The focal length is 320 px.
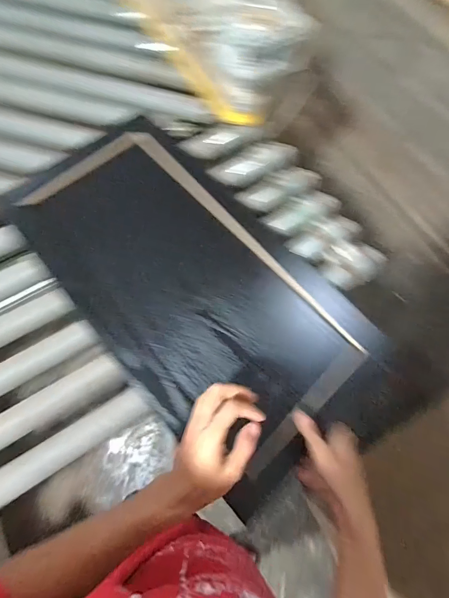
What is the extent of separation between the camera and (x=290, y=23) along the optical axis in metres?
0.57

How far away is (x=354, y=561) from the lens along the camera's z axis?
1.352ft

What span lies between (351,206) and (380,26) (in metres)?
0.93

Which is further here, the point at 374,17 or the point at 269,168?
the point at 374,17

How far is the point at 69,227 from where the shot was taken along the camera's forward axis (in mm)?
671

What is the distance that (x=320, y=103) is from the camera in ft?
6.00

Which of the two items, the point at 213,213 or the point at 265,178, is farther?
the point at 265,178

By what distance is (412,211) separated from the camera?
1.82m

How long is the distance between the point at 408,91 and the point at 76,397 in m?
1.93

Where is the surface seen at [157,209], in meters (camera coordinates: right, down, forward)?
(-0.142, -0.191, 0.661)

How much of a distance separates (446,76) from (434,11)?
260 mm

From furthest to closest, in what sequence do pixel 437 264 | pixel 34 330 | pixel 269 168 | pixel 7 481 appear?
pixel 437 264 > pixel 269 168 > pixel 34 330 > pixel 7 481

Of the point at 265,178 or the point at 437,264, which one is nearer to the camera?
the point at 265,178

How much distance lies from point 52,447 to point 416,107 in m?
2.00

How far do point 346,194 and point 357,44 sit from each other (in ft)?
2.64

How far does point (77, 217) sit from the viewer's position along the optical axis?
2.204ft

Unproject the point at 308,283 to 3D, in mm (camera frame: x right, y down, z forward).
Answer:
(168, -36, 655)

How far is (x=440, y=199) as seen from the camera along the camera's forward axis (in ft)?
5.52

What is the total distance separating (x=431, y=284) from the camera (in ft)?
6.03

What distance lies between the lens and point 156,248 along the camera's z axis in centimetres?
65.2

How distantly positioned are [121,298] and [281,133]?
191.0 cm

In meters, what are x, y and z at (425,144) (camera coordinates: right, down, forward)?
(1.017, -0.796, 1.612)

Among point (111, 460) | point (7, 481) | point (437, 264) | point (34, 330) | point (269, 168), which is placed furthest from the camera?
point (437, 264)
